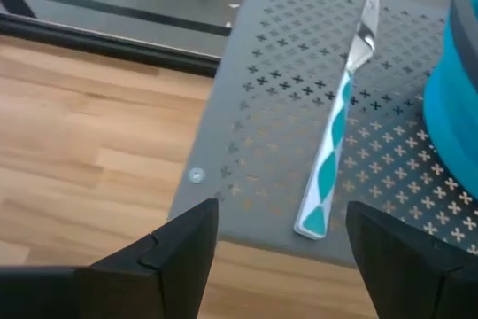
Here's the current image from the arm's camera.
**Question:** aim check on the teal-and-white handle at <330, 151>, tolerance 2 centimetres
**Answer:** No

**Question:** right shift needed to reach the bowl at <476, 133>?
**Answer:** Yes

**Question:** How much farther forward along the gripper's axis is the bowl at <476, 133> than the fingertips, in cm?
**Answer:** 3.1 centimetres

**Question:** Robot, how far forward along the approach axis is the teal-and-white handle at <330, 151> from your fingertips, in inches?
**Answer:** 2.7 inches

